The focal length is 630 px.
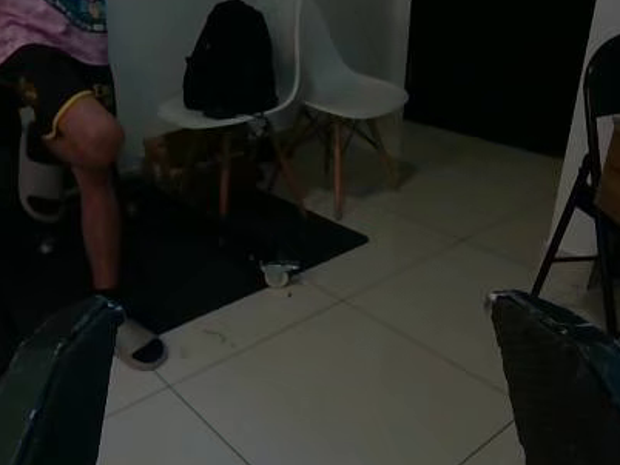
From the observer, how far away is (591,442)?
3.26 inches

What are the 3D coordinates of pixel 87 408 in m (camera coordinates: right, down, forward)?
(-0.032, 0.025, 0.088)

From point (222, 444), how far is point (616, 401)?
1249mm

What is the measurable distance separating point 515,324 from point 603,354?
23 millimetres

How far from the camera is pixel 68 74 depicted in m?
1.241

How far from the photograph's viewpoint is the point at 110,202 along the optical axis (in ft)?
4.857

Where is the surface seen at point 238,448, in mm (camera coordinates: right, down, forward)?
(-141, 423, 1232)

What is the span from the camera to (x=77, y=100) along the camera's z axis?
121.6 cm

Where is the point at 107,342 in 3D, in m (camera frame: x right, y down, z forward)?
(-0.033, 0.018, 0.100)

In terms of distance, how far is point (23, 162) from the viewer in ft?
4.898

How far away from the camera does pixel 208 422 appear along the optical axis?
4.244ft

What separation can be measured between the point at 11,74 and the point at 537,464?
4.412 ft

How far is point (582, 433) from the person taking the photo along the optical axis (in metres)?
0.085

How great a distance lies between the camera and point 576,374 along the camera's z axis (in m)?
0.086

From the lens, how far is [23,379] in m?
0.078
